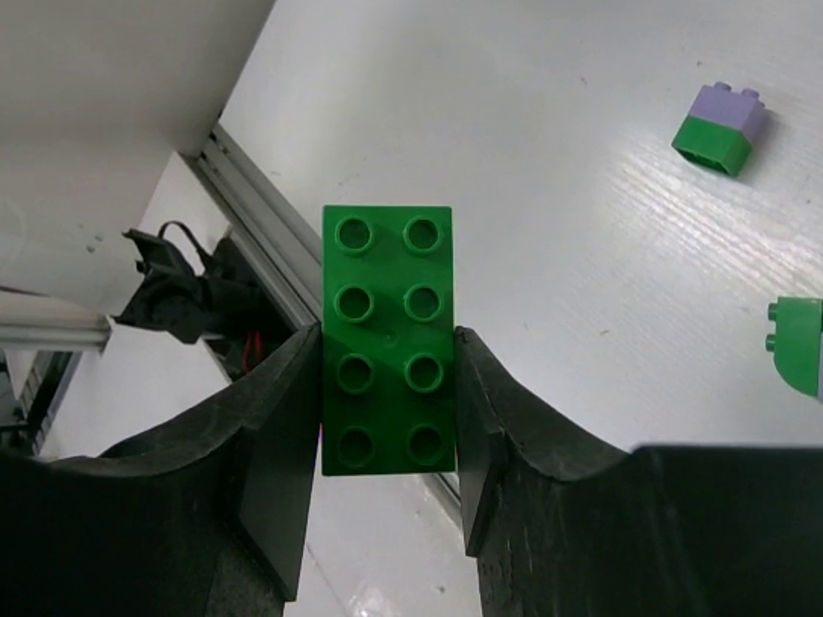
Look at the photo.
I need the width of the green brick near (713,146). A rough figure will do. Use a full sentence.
The green brick near (713,146) is roughly 2cm across.
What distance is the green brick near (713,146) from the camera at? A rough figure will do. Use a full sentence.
The green brick near (713,146) lies at roughly 33cm from the camera.
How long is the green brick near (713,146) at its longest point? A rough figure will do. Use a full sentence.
A ruler laid along the green brick near (713,146) would read about 4cm.
